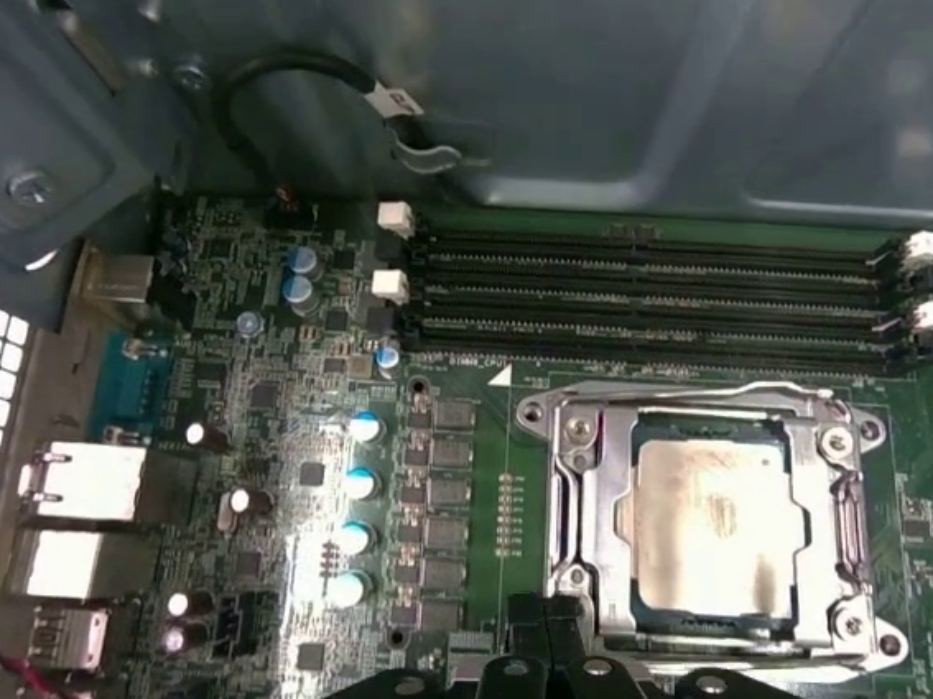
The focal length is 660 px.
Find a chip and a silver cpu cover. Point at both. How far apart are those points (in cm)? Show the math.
Chip: at (311, 472), depth ≈ 17.6 cm
Silver cpu cover: at (706, 518), depth ≈ 16.7 cm
Difference across the image ≈ 10.4 cm
Depth difference = 17.6 − 16.7 = 0.9 cm
Straight-line distance = √(difference across the image² + depth difference²) = √(10.4² + 0.9²) = 10.4 cm
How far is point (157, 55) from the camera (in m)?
0.138
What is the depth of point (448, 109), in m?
0.163
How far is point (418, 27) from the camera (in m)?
0.137
